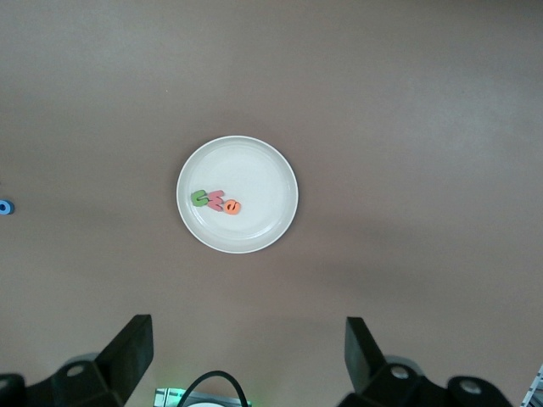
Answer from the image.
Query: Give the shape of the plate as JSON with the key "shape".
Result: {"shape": "round"}
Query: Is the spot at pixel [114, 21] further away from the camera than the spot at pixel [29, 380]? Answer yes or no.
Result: No
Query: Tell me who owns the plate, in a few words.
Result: Can't tell from the photo.
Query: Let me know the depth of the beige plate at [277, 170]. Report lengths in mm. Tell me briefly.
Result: Approximately 545 millimeters.
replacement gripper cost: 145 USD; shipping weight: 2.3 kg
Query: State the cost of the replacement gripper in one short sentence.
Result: The replacement gripper costs 145 USD.
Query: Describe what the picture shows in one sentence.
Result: A white plate holding small green, pink and orange character-shaped pieces sits on a plain greyish-brown surface, with a blue piece at the left edge and black gripper parts at the bottom.
